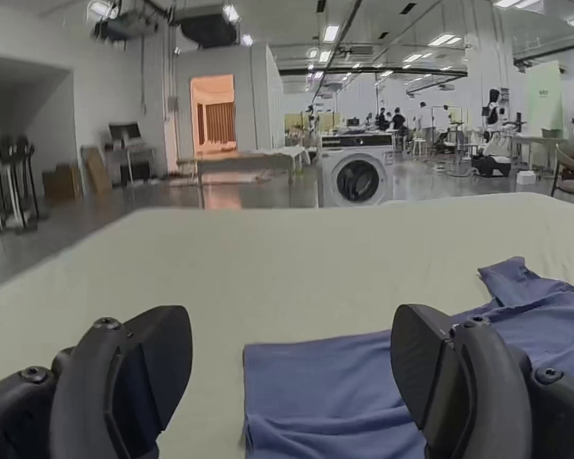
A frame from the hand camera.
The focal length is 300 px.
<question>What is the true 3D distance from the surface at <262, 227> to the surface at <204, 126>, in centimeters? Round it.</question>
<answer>Roughly 696 centimeters.</answer>
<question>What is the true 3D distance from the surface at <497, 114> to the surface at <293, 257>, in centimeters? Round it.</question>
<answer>Roughly 519 centimeters.</answer>
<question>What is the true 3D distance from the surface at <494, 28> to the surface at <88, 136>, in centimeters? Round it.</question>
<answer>Roughly 969 centimeters.</answer>
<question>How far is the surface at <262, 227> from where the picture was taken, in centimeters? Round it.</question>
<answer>Roughly 105 centimeters.</answer>
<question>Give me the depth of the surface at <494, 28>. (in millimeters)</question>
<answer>Roughly 5024 millimeters.</answer>
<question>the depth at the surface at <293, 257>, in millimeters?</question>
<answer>Roughly 800 millimeters.</answer>
